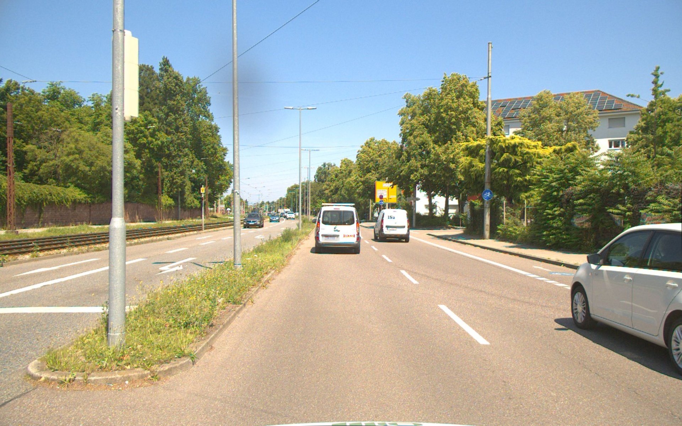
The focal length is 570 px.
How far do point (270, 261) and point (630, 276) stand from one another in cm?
1022

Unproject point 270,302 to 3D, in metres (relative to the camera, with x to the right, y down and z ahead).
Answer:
(-1.32, 1.54, 9.96)

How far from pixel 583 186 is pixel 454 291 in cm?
1396

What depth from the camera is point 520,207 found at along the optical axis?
112ft

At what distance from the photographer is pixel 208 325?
6.95m

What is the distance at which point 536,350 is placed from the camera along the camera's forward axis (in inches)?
261

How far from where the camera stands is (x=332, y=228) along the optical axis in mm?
21176

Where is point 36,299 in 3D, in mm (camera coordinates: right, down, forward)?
(-5648, 1562, 10450)

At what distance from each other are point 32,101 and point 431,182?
5088 centimetres

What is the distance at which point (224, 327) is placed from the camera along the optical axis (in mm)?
7333

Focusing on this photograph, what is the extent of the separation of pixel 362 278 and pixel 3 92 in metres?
67.4

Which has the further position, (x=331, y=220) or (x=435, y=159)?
(x=435, y=159)

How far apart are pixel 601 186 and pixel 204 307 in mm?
18759

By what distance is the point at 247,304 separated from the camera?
369 inches

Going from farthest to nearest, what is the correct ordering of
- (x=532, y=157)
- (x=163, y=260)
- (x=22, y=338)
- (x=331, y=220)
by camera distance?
1. (x=532, y=157)
2. (x=331, y=220)
3. (x=163, y=260)
4. (x=22, y=338)

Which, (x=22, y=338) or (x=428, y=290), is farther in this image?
(x=428, y=290)

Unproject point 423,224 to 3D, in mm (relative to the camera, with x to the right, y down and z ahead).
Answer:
(8446, 1533, 62877)

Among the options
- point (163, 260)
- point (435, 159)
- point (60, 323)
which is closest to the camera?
point (60, 323)

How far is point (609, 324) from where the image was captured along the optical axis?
24.1 feet

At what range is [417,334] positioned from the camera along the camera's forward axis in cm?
739

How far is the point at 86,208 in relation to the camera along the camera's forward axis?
55.1 meters

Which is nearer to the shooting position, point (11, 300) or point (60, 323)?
point (60, 323)

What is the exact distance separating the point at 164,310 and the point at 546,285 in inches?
340
